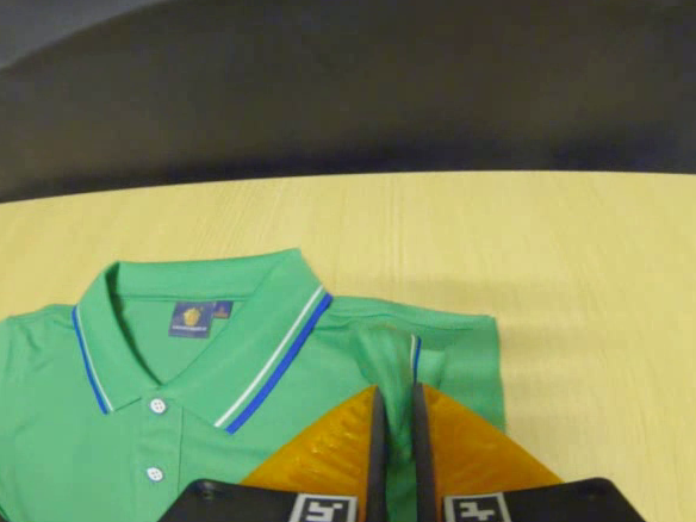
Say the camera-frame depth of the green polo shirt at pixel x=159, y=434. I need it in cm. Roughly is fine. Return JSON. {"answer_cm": 17}
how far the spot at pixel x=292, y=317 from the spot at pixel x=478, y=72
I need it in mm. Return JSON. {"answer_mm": 227}
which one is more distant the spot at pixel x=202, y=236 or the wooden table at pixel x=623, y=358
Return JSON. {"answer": "spot at pixel x=202, y=236"}
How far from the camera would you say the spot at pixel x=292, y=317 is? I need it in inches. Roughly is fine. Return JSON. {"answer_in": 8}
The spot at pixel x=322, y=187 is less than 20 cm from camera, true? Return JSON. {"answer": false}
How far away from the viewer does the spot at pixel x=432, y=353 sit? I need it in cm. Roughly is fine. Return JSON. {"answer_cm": 18}
